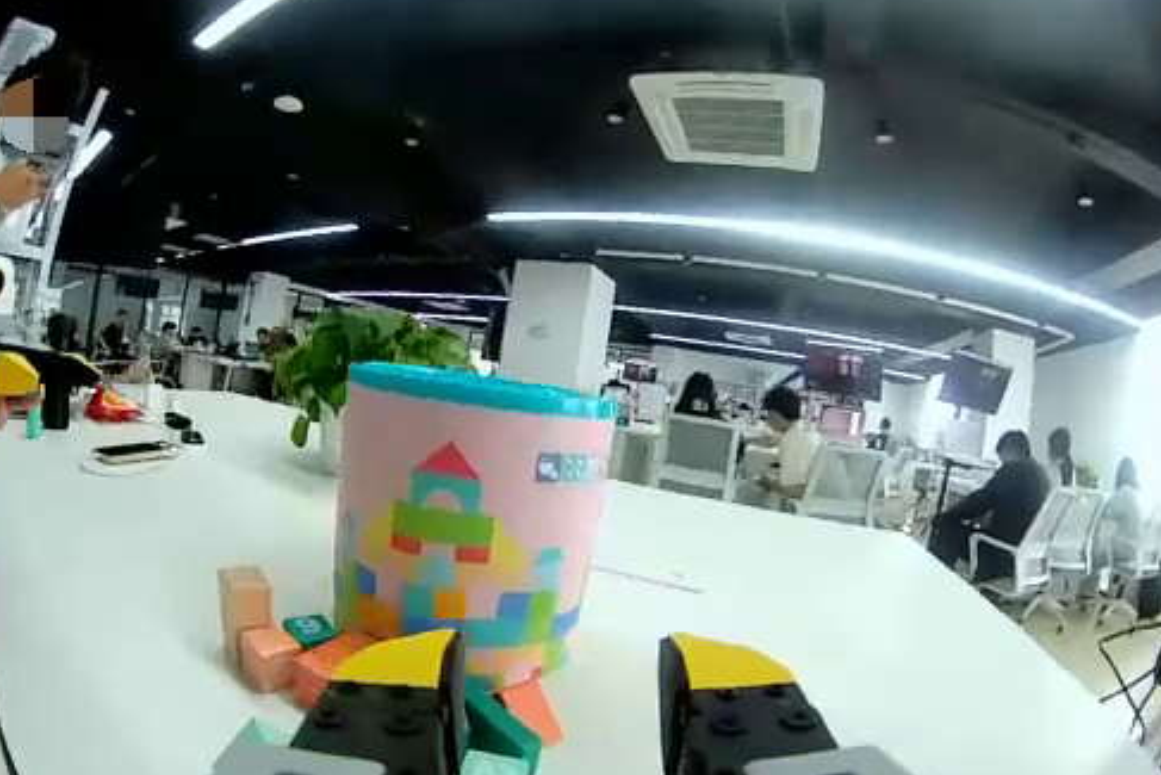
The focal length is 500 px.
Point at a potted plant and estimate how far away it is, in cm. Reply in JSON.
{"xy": [346, 337], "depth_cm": 71.3}
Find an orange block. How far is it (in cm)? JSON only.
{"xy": [528, 699], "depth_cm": 25.7}
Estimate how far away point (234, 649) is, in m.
0.250
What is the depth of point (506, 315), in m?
6.056
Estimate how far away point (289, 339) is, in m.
0.770
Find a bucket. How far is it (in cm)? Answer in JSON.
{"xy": [468, 473], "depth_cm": 27.9}
